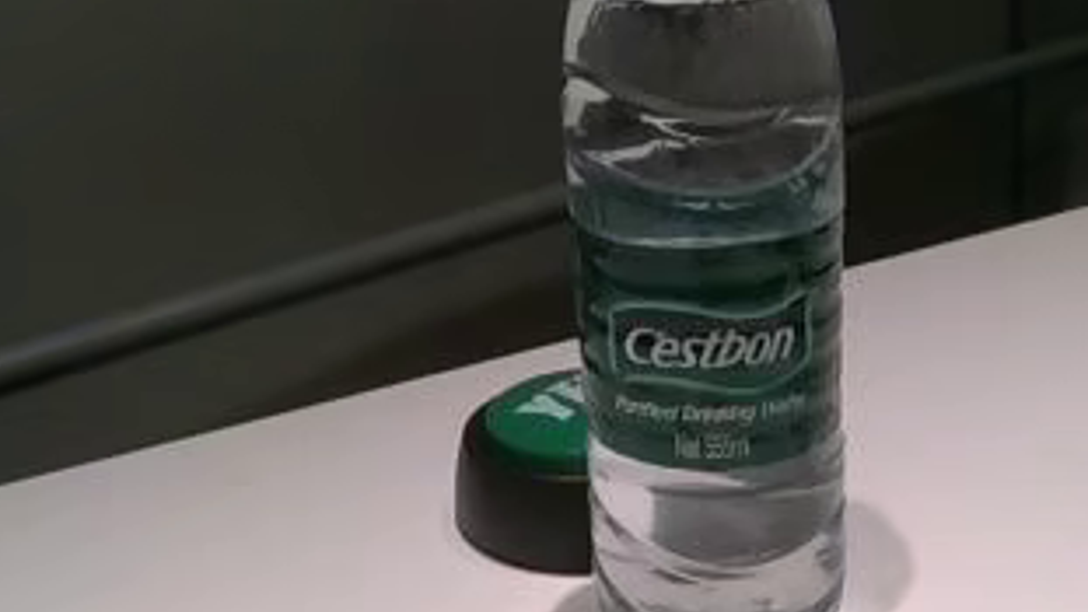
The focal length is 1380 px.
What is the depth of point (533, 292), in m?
1.109
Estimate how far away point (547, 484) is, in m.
0.390
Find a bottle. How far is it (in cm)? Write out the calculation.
Location: (701, 40)
Edges: (572, 207), (841, 192)
Apparent size = √((841 − 572)² + (207 − 192)²) = 269 px
Physical size ≈ 6.0 cm
Depth = focal length × physical size ÷ apparent size = 1380 × 6.0 ÷ 269 = 30.8 cm
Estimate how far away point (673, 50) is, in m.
0.286
